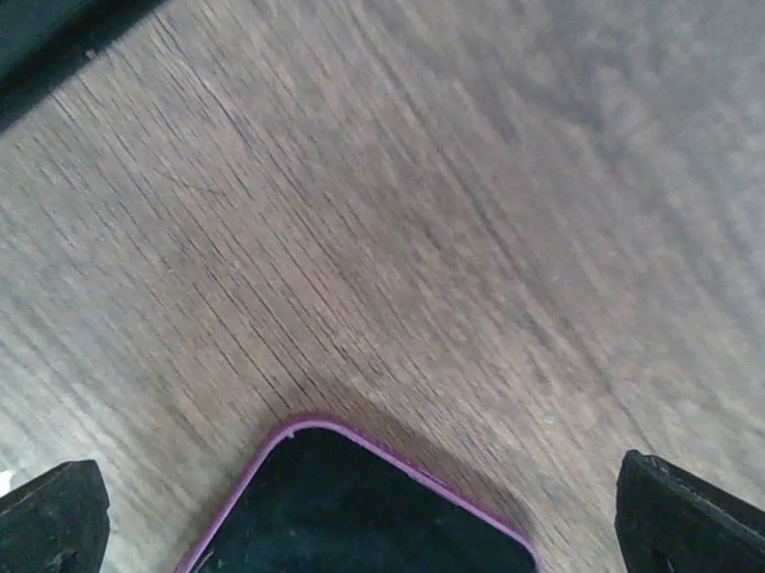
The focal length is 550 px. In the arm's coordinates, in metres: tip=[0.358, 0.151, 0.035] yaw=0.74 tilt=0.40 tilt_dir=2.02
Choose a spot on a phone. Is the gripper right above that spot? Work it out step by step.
Phone: at (334, 531)
Going straight down, the gripper lands at: (349, 453)
Offset right in the image ≈ -0.003 m
Offset up in the image ≈ -0.017 m
Image right, in the arm's axes = (cos(yaw), sin(yaw)) = (cos(0.74), sin(0.74)) = (0.738, 0.674)
Image up, in the arm's axes = (-sin(yaw), cos(yaw)) = (-0.674, 0.738)
Move = offset right * image right + offset up * image up = -0.003 * (0.738, 0.674) + (-0.017) * (-0.674, 0.738) = (0.009, -0.015) m
Goal = tip + move = (0.358, 0.151) + (0.009, -0.015) = (0.367, 0.136) m
Distance to move = sqrt(0.009^2 + (-0.015)^2) = 0.017 m
Lined up (within 0.02 m)? 0.017 < 0.02, so yes
